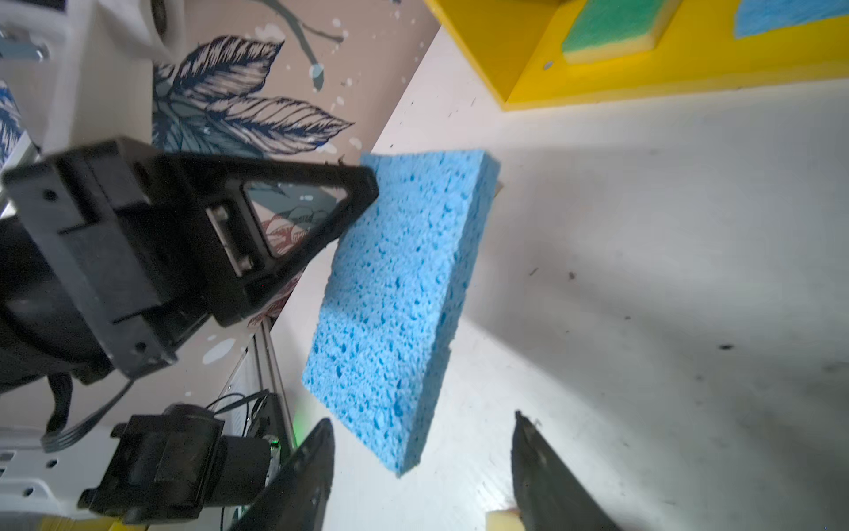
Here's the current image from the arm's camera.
1. Would it be a mistake to say the blue sponge located at <405, 257> is farther from the camera than the green sponge located at <617, 28>?
yes
2. If this photo were mirrored left-to-right, would the blue sponge located at <405, 257> then appear to the right of the green sponge located at <617, 28>?
yes
3. If the green sponge located at <617, 28> were pushed directly away from the blue sponge located at <405, 257>, would it move to the right or left in the image?
right
4. With one ping from a sonar on the camera, would it pick up the echo off the blue sponge located at <405, 257> before the one off the green sponge located at <617, 28>?
yes
